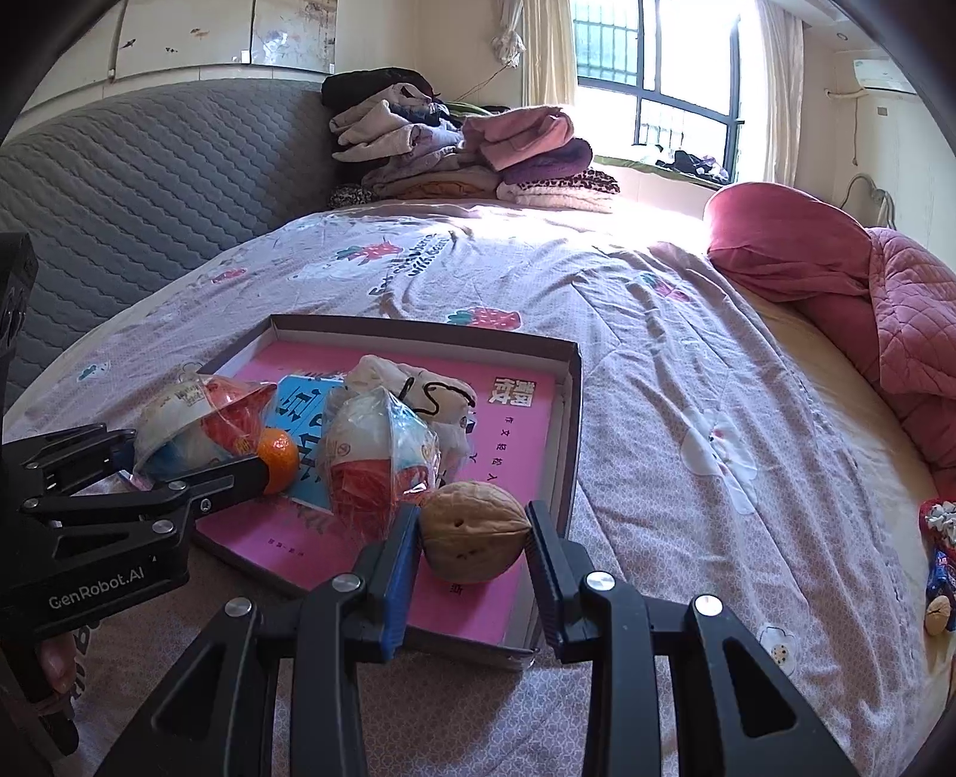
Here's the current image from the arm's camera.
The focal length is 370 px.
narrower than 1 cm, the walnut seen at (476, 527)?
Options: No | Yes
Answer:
No
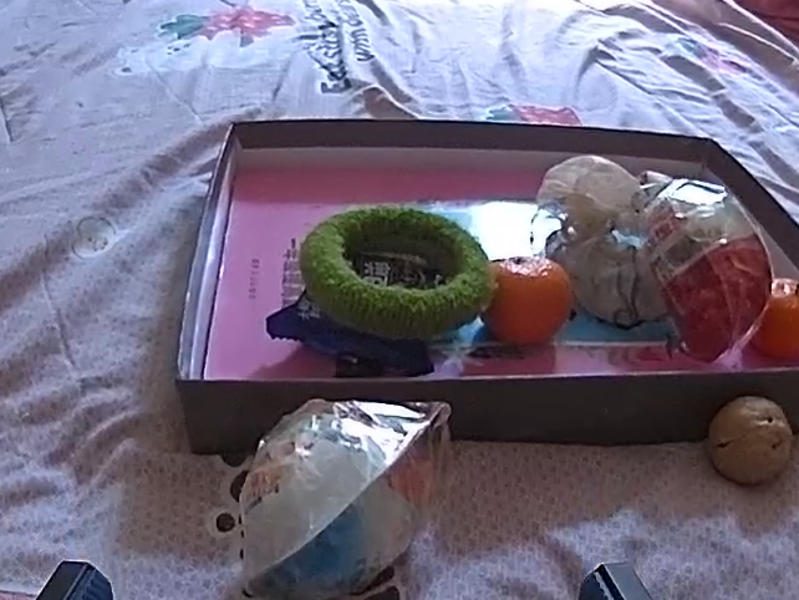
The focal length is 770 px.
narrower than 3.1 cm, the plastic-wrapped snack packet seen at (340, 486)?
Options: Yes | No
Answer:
No
